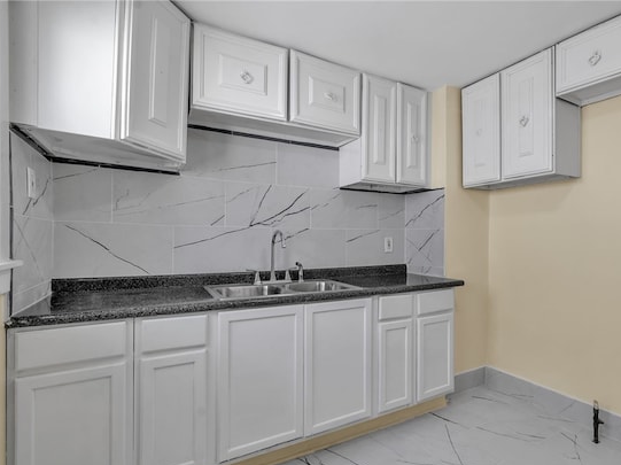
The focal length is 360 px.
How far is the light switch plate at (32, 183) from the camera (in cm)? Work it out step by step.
Opposite edges: (31, 167), (31, 198)
True span ~ 12.8 cm
Span in pixels = 198 - 167 = 31 px
Depth = focal length * true span / span in pixels = 360 * 12.8 / 31 = 148.6 cm
